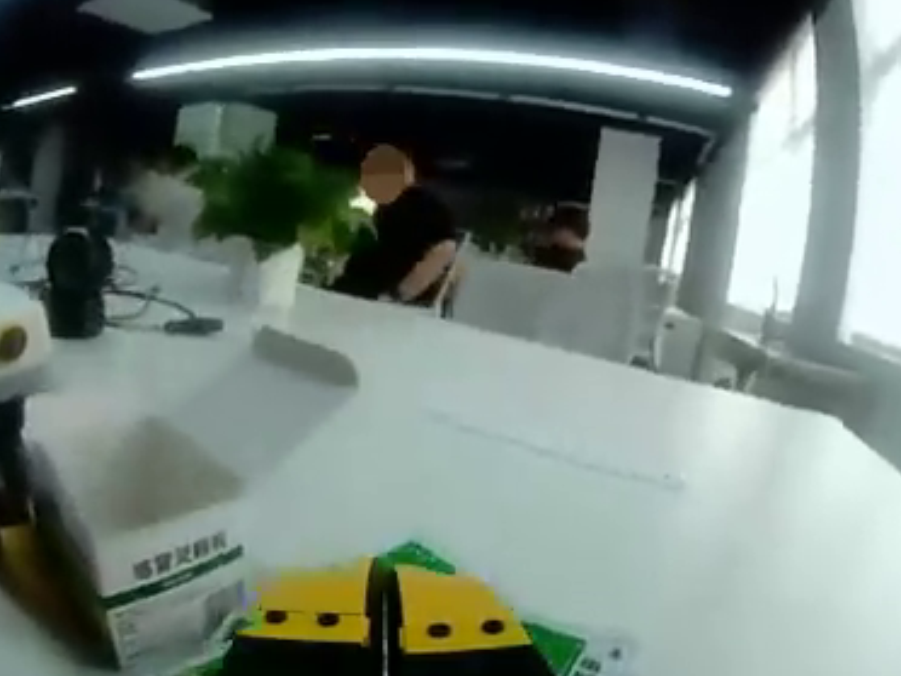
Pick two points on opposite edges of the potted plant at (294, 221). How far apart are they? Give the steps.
Physical size ≈ 25.3 cm
Edges: (223, 239), (355, 206)
Size in the image = √((355 - 223)² + (239 - 206)²) = 136 px
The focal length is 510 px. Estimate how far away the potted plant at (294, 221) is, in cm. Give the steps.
Depth = focal length · physical size / size in the image = 510 · 25.3 / 136 = 94.9 cm
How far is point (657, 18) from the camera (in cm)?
267.5
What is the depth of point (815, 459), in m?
0.546
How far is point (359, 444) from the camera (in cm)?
44.6
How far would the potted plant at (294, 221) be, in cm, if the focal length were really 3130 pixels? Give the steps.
Depth = focal length · physical size / size in the image = 3130 · 25.3 / 136 = 582.3 cm
